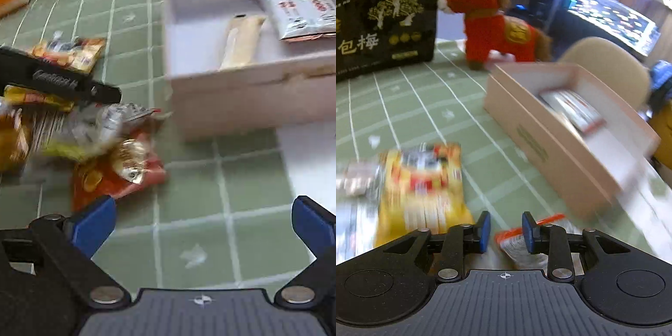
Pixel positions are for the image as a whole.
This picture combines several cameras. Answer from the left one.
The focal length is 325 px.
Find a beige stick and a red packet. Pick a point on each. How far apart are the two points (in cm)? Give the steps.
Beige stick: pixel (240, 40), depth ≈ 30.3 cm
Red packet: pixel (117, 173), depth ≈ 22.6 cm
Offset in the image plane ≈ 15.1 cm
Depth offset = 30.3 − 22.6 = 7.7 cm
Straight-line distance = √(offset in the image plane² + depth offset²) = √(15.1² + 7.7²) = 16.9 cm
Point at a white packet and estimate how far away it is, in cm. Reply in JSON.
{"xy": [307, 14], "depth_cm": 31.1}
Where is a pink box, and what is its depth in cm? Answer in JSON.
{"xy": [285, 91], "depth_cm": 21.8}
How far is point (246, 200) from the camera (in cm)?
21.7
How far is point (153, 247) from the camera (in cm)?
20.2
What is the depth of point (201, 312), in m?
0.053
